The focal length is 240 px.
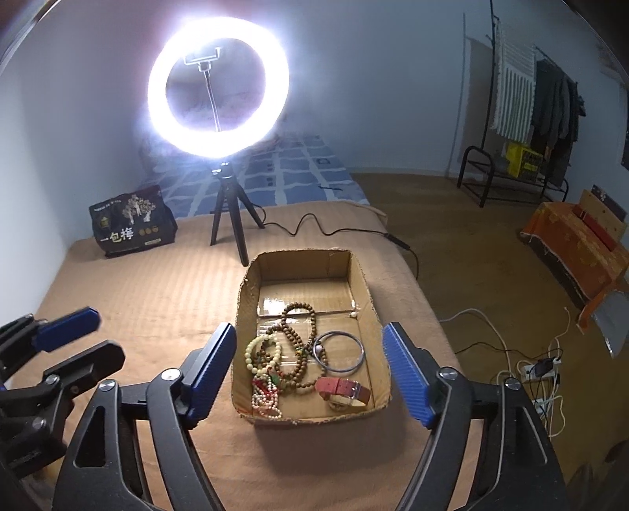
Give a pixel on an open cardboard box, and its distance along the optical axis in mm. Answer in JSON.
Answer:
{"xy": [358, 276], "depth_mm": 362}

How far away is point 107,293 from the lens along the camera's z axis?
1.314 feet

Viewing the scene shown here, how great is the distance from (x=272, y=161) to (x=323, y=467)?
106.2cm

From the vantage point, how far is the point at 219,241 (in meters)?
0.531

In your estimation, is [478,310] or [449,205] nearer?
[478,310]

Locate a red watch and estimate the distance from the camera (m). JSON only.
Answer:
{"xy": [341, 386], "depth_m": 0.226}

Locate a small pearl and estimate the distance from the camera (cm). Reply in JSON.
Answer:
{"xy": [354, 313], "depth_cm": 36.2}

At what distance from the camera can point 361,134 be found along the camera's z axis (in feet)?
5.058

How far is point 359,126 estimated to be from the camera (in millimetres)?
1500

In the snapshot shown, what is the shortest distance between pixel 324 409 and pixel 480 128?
2.294 m

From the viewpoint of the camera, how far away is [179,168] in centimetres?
102.8

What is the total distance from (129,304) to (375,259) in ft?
1.675

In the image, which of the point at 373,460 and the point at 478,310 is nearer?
the point at 373,460

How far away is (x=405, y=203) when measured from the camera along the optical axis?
53.27 inches

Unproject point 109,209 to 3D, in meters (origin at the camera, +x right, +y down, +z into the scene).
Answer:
(-0.500, -0.129, 0.441)

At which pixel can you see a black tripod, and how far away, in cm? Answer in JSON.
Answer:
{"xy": [236, 221], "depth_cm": 45.1}

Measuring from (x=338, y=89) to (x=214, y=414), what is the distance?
1.748 m

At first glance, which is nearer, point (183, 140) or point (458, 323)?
point (183, 140)

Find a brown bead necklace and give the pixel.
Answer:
(298, 313)

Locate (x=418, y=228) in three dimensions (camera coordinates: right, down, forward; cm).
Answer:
(55.9, -17.1, 115.1)

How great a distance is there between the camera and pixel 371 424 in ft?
0.791

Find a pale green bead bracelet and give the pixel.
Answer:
[263, 352]

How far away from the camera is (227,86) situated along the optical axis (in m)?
0.301
